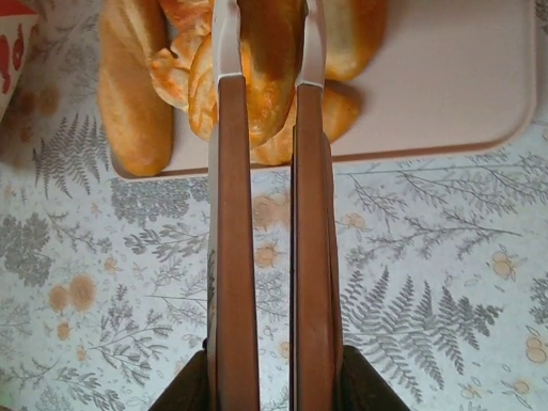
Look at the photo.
1. Has the spot at pixel x=375, y=176 got more than 0.7 m of space between it and the camera? Return a boolean.
False
2. What distance separates the spot at pixel x=376, y=335 from the camera?
That's 0.315 m.
3. distance from camera to the spot at pixel x=542, y=172?
It's about 0.280 m away.
4. Give me the depth of the spot at pixel x=533, y=246.
Estimated at 0.278 m.
5. Report the depth value at the spot at pixel x=228, y=298.
The depth is 0.080 m.
6. How far does the spot at pixel x=83, y=343 lie from the point of view of this shot?
Roughly 0.447 m from the viewpoint.
7. Can you tell how far the spot at pixel x=166, y=352 is from the camera?
Looks like 0.398 m.
